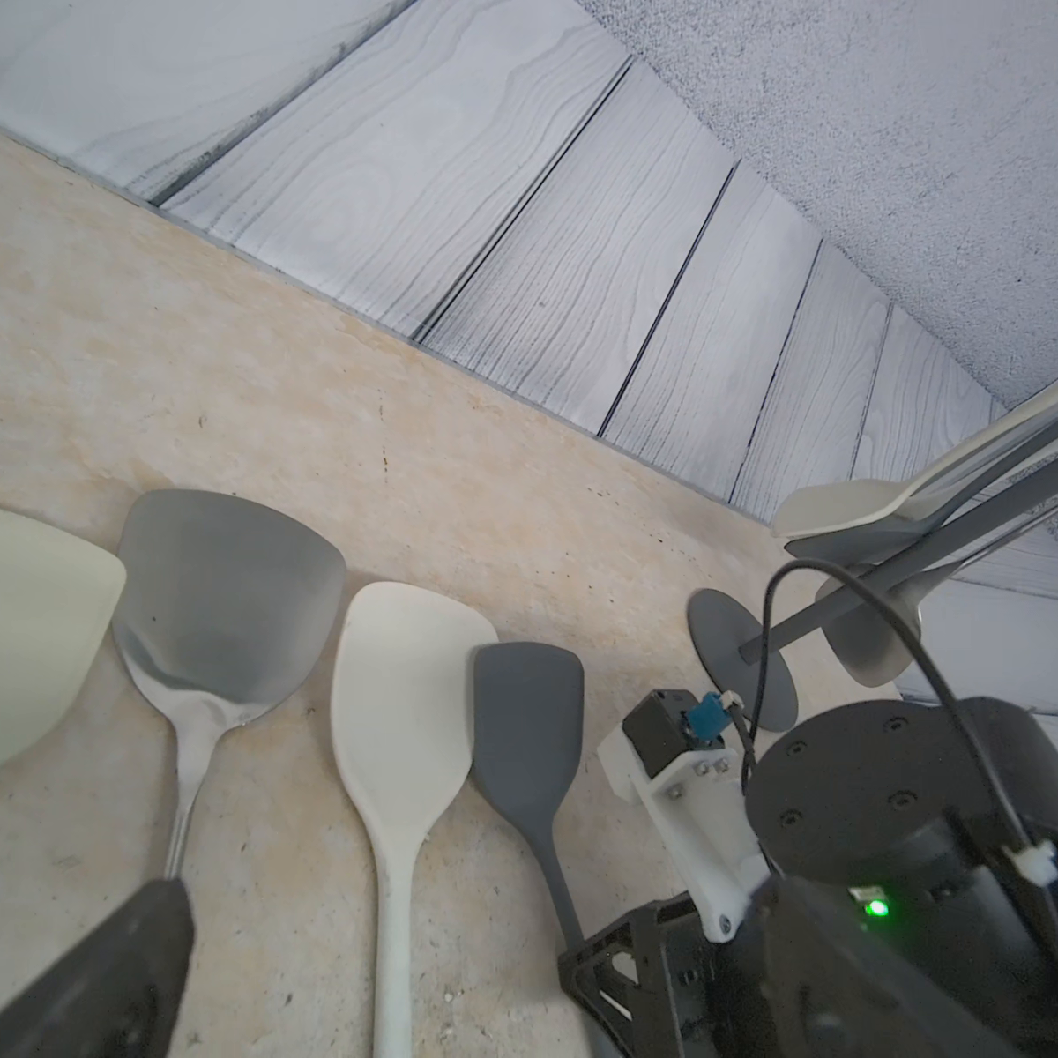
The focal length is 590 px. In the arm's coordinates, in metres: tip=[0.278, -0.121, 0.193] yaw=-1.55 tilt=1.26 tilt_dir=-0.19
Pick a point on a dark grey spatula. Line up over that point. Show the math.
Dark grey spatula: at (529, 677)
Where the gripper would land: (184, 1019)
Offset right in the picture: about 0.136 m
Offset up in the picture: about 0.152 m
Picture right, in the arm's axes = (cos(yaw), sin(yaw)) = (cos(-1.55), sin(-1.55)) = (0.021, -1.000)
Picture up, in the arm's axes = (-sin(yaw), cos(yaw)) = (1.000, 0.021)
Move = offset right * picture right + offset up * picture up = 0.136 * (0.021, -1.000) + 0.152 * (1.000, 0.021) = (0.155, -0.133) m
New position = tip + move = (0.278, -0.121) + (0.155, -0.133) = (0.433, -0.254) m
Length of the move = sqrt(0.155^2 + (-0.133)^2) = 0.204 m
Already lined up (within 0.02 m)? 0.204 >= 0.02, so no
